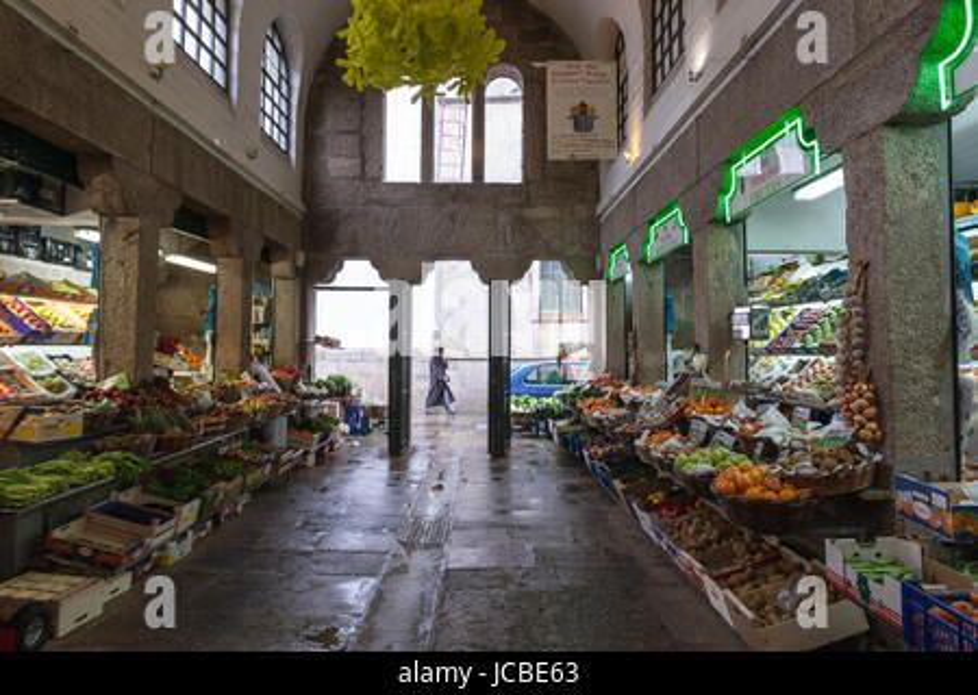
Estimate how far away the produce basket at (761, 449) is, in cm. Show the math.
Endpoints: (738, 447), (780, 451)
Actual size ≈ 31.5 cm
Size in pixels = √((780 - 738)² + (451 - 447)²) = 42 px
Focal length ≈ 580 px
Distance = focal length · actual size / size in pixels = 580 · 31.5 / 42 = 435.0 cm
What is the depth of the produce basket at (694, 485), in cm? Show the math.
Endpoints: (673, 474), (714, 476)
Actual size ≈ 30.3 cm
Size in pixels = √((714 - 673)² + (476 - 474)²) = 41 px
Distance = focal length · actual size / size in pixels = 580 · 30.3 / 41 = 428.6 cm
